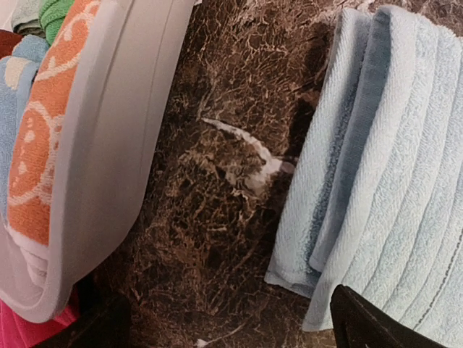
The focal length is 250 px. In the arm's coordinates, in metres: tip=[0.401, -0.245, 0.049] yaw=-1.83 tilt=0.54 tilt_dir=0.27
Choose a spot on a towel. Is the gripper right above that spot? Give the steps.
Towel: at (37, 141)
Where the gripper would land: (250, 276)
Error right in the image ≈ -0.077 m
Error up in the image ≈ 0.069 m
Image right, in the arm's axes = (cos(yaw), sin(yaw)) = (cos(-1.83), sin(-1.83)) = (-0.256, -0.967)
Image up, in the arm's axes = (-sin(yaw), cos(yaw)) = (0.967, -0.256)
Move = error right × image right + error up × image up = -0.077 × (-0.256, -0.967) + 0.069 × (0.967, -0.256) = (0.086, 0.057) m
New position = tip + move = (0.401, -0.245) + (0.086, 0.057) = (0.487, -0.188) m
Length of the move = √(0.086² + 0.057²) = 0.103 m
Lined up (within 0.02 m)? 0.103 ≥ 0.02, so no
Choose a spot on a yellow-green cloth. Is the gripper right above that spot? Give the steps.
Yellow-green cloth: at (53, 10)
Where the gripper would land: (250, 276)
Error right in the image ≈ -0.100 m
Error up in the image ≈ 0.156 m
Image right, in the arm's axes = (cos(yaw), sin(yaw)) = (cos(-1.83), sin(-1.83)) = (-0.256, -0.967)
Image up, in the arm's axes = (-sin(yaw), cos(yaw)) = (0.967, -0.256)
Move = error right × image right + error up × image up = -0.100 × (-0.256, -0.967) + 0.156 × (0.967, -0.256) = (0.176, 0.057) m
New position = tip + move = (0.401, -0.245) + (0.176, 0.057) = (0.577, -0.188) m
Length of the move = √(0.176² + 0.057²) = 0.185 m
Lined up (within 0.02 m)? 0.185 ≥ 0.02, so no
